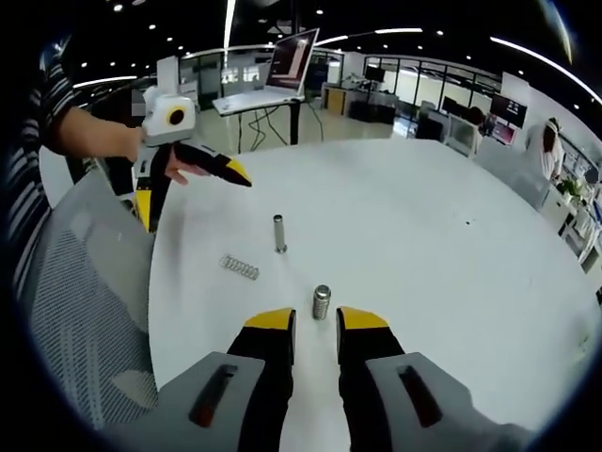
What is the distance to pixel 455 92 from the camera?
121.81 inches

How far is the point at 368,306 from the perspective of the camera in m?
0.211

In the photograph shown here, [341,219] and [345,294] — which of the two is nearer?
[345,294]

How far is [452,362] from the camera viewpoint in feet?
0.463

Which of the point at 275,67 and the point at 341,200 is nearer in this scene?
the point at 341,200

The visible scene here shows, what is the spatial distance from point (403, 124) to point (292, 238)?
5456mm

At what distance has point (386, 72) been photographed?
4.015 m

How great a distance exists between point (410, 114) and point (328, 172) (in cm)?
534.9

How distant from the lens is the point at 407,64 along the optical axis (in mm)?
3580

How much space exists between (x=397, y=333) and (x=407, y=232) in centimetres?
18.2

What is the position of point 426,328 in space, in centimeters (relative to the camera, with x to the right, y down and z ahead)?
(13.9, 12.5, 18.2)

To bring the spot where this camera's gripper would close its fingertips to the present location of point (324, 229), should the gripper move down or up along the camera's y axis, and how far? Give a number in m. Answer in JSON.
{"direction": "up", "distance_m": 0.052}

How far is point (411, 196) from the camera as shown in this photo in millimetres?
400

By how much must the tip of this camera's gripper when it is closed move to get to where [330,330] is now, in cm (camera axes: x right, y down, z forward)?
(1.8, 5.2, 6.3)

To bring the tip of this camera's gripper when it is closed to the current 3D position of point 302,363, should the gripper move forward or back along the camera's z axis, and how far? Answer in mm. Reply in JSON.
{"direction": "forward", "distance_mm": 35}

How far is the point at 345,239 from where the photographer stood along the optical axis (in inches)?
11.59

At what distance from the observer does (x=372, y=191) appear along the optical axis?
0.403 meters

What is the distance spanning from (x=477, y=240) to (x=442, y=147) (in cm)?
74.9

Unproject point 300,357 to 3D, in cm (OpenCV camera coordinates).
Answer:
(-0.9, 13.3, 16.5)

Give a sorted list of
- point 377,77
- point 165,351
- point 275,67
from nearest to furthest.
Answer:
point 165,351 → point 275,67 → point 377,77

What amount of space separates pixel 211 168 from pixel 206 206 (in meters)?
0.113

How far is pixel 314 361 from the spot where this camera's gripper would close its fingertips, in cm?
8.3

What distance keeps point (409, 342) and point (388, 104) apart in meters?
5.627

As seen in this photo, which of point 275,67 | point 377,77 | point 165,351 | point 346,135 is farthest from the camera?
point 377,77

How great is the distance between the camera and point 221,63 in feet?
11.202

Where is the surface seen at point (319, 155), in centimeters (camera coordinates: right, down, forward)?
(2.8, -18.9, 54.1)

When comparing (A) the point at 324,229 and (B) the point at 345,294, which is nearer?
(B) the point at 345,294
